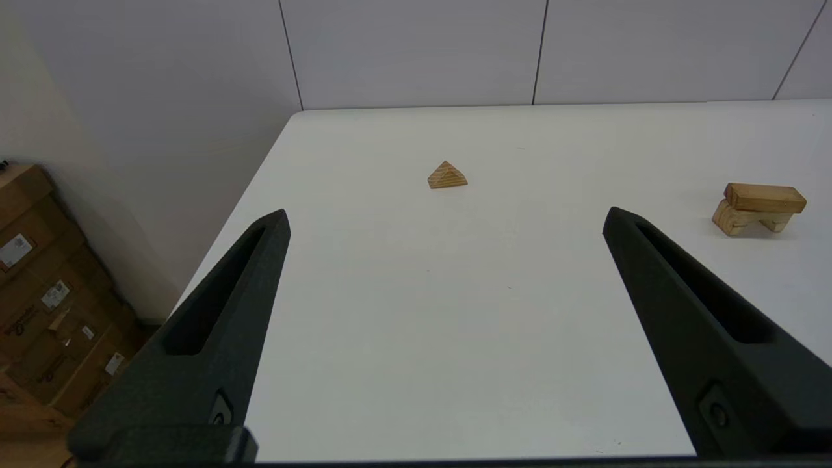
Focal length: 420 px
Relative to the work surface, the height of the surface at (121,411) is 230 mm.
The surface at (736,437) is 215 mm above the work surface.
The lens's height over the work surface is 290 mm.
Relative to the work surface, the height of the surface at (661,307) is 214 mm.
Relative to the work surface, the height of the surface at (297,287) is 0 mm.
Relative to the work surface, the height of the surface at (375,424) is 0 mm.
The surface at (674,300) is 219 mm above the work surface.
